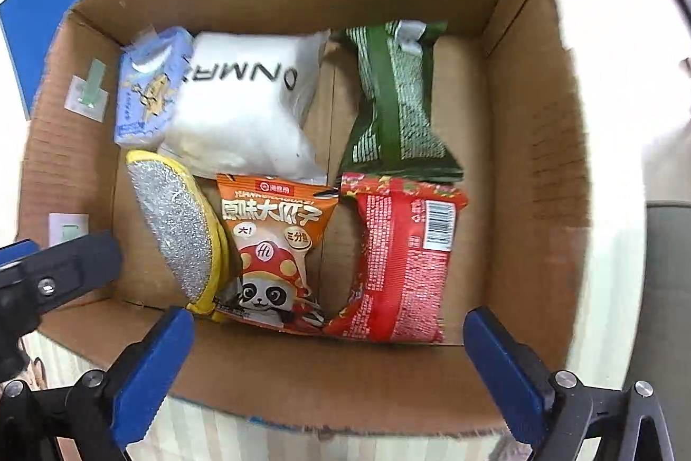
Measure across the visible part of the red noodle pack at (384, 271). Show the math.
Physical size ≈ 10.1 cm
Edges: (372, 341), (401, 178)
Apparent size = sqrt((401 - 372)^2 + (341 - 178)^2) = 166 px
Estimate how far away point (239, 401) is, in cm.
12.8
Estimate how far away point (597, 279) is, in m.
0.097
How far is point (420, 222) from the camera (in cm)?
18.2
